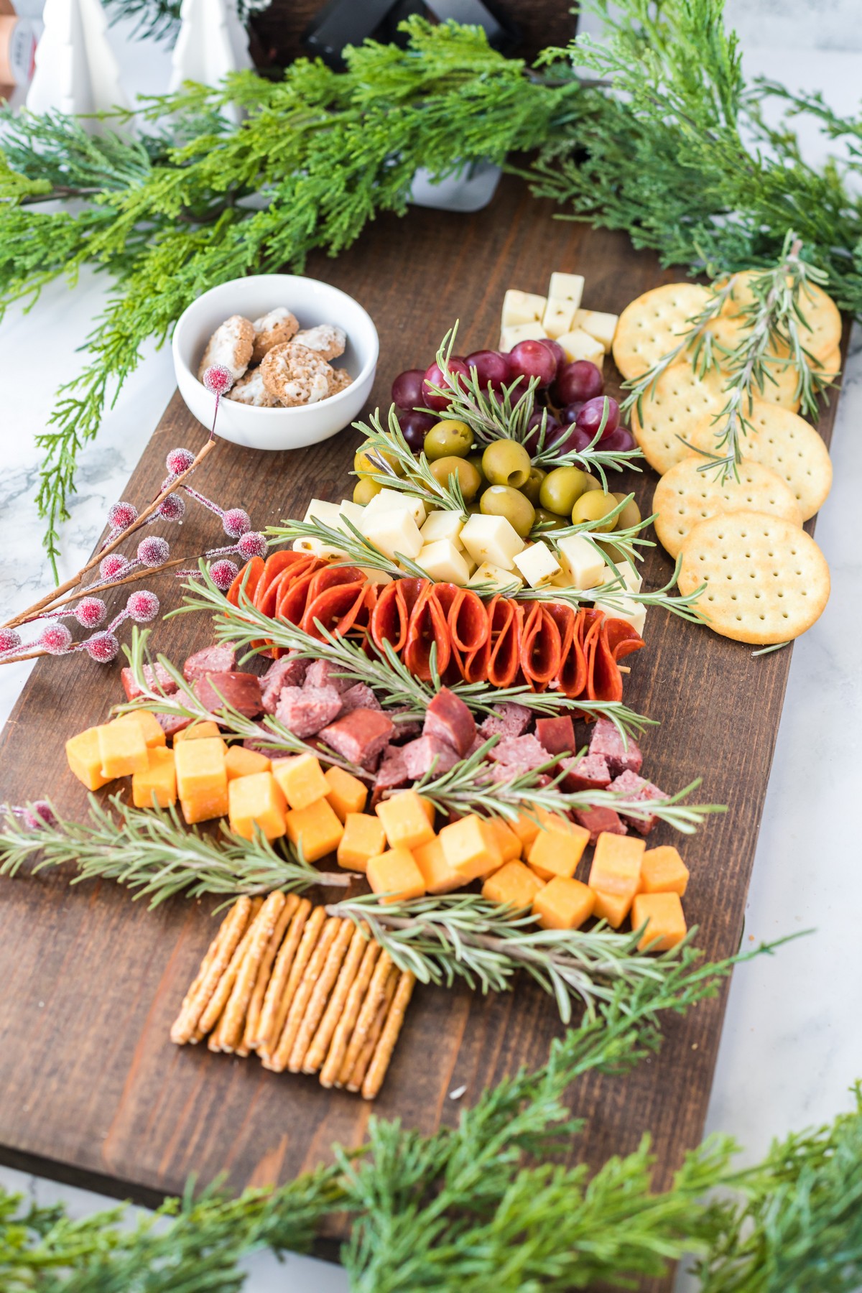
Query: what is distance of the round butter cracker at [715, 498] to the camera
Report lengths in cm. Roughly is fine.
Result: 65
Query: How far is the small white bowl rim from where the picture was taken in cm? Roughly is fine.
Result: 67
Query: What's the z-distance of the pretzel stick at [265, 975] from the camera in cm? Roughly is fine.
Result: 53
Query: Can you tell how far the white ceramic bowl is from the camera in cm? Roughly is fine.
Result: 68
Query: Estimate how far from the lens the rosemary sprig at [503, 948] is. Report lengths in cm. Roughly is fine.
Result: 54
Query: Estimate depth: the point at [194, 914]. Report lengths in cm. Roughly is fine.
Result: 56
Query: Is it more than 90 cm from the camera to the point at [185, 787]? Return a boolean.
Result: false
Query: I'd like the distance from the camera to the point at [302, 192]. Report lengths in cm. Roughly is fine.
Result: 70
